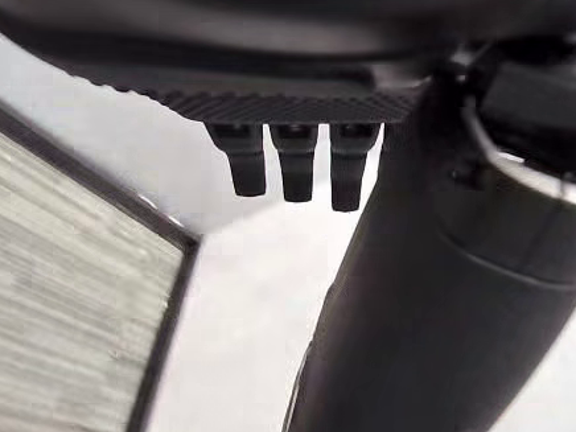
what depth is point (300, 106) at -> It's roughly 74 millimetres from the lens.
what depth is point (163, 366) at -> Roughly 761 millimetres.
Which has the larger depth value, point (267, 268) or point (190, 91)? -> Point (267, 268) is deeper.
